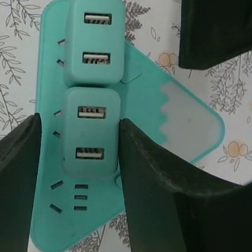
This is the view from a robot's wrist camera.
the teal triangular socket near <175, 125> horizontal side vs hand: right
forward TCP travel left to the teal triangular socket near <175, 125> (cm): 2.0
